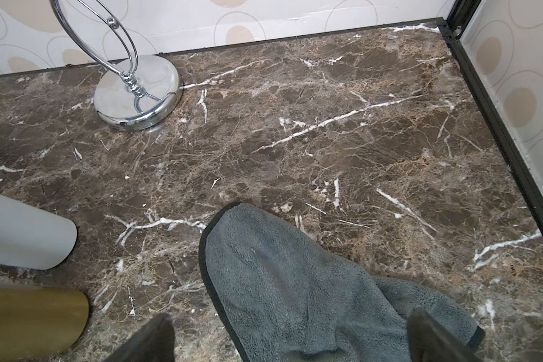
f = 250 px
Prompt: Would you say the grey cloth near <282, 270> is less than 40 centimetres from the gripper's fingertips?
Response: Yes

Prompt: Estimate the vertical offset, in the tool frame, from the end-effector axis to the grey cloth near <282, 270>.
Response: 12.3 centimetres down

